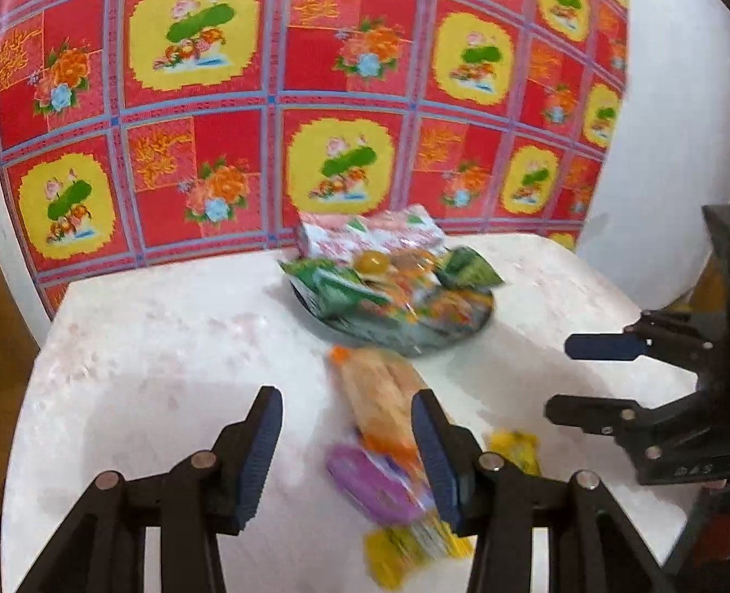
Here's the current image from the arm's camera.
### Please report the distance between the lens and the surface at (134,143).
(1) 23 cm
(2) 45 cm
(1) 23 cm

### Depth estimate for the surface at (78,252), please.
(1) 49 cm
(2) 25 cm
(2) 25 cm

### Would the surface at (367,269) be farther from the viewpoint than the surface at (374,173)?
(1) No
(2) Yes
(1) No

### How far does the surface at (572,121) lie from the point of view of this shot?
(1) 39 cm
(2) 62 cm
(1) 39 cm

